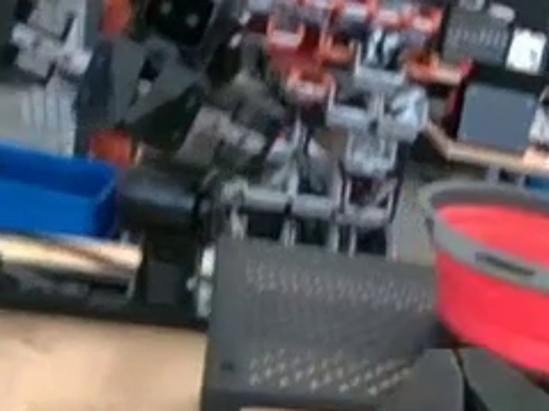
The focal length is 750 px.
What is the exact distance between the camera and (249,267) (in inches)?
20.80

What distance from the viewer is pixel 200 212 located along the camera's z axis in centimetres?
67.0

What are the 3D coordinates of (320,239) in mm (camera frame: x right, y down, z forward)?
(163, 119, 2511)

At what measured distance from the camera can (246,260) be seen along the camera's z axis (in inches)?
21.32

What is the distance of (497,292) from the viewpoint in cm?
40.1

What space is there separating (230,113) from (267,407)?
223mm

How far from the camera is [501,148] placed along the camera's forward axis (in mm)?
2368

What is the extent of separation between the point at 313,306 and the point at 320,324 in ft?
0.087

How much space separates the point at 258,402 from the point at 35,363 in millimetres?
312

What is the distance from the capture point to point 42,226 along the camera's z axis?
2.392 m

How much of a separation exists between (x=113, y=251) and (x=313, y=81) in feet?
5.678

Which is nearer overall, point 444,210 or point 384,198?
point 444,210

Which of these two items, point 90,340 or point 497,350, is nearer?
point 497,350

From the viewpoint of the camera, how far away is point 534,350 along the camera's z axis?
0.407m

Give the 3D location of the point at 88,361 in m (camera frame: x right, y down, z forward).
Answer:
(-0.154, 0.132, 0.644)

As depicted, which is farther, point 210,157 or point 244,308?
point 210,157

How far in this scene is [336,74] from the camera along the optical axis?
8.059 feet

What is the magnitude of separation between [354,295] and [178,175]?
22.4 cm

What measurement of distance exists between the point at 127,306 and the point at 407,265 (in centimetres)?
27.4

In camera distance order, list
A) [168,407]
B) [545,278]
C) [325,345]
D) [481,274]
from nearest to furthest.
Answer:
[545,278] → [481,274] → [325,345] → [168,407]

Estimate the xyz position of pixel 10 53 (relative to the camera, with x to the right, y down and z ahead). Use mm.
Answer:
(-167, -96, 511)

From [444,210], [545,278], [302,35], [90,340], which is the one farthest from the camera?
[302,35]

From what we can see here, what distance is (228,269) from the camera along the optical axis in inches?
20.56
